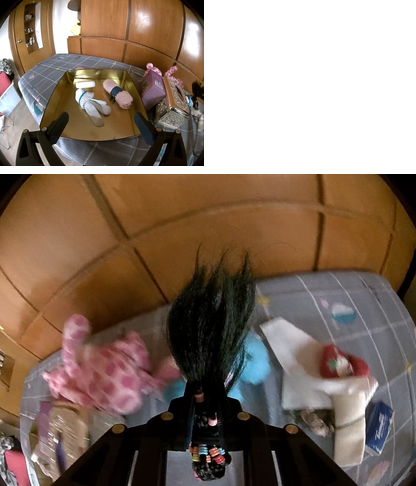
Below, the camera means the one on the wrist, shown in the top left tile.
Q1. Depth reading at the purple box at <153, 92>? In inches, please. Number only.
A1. 7.4

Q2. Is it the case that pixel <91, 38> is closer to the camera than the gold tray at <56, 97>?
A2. No.

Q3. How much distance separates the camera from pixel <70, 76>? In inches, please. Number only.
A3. 13.3

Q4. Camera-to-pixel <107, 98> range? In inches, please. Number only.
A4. 10.9

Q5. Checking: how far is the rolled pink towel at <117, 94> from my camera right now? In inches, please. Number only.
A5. 9.4

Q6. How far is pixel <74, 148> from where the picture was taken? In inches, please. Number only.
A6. 5.8

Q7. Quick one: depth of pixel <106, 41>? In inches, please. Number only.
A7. 19.3

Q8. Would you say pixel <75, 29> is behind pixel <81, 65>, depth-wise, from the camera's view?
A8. Yes.

